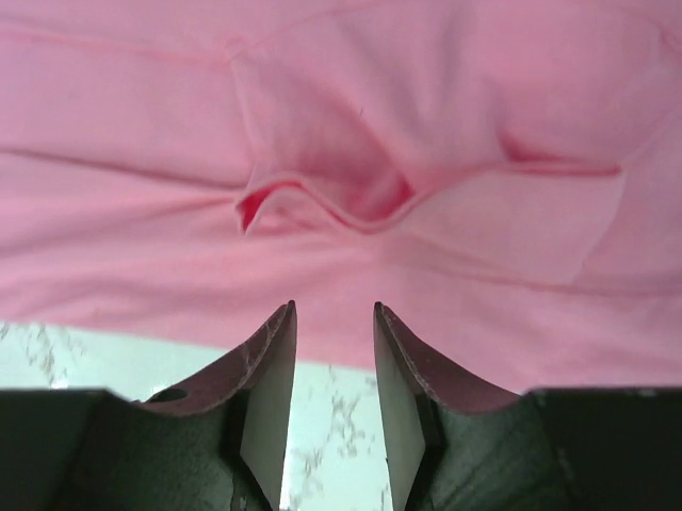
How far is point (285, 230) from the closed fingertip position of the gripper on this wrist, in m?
0.092

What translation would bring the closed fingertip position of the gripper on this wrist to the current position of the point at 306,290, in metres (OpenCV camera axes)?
(-0.017, -0.002, 0.087)

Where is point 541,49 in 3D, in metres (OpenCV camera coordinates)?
(0.090, -0.092, 0.182)

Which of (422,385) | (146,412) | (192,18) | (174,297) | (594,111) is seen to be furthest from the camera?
(174,297)

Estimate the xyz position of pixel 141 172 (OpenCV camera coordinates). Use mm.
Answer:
(-113, -48, 237)

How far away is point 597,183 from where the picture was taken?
0.192 meters

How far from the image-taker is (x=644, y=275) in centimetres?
19.8

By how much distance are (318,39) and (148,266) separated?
0.534 feet

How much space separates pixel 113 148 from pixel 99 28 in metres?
0.062

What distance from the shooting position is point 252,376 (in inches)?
3.32

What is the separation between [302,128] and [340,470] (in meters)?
0.210

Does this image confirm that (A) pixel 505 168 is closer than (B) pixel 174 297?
Yes

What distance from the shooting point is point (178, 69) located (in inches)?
8.55

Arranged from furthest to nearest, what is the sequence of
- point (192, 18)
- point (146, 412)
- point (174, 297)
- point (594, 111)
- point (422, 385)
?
point (174, 297) → point (192, 18) → point (594, 111) → point (422, 385) → point (146, 412)

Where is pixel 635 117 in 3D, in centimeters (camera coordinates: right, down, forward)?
(13.1, -6.1, 18.2)

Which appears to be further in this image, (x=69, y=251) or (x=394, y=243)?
(x=69, y=251)

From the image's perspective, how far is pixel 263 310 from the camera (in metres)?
0.245

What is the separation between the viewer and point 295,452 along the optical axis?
0.269 m

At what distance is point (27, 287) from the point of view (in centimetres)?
27.8

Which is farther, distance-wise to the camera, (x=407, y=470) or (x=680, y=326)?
(x=680, y=326)

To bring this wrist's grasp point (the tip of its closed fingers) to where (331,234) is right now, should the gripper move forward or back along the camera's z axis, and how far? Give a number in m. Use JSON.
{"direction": "forward", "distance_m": 0.075}

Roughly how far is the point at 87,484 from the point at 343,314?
0.204 m

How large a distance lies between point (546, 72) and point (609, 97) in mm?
29

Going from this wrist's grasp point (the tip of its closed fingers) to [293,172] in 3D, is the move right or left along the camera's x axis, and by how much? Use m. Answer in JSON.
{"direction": "left", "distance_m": 0.021}

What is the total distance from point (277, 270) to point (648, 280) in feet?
0.616

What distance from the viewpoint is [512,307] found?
0.215m

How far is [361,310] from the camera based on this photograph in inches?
9.16
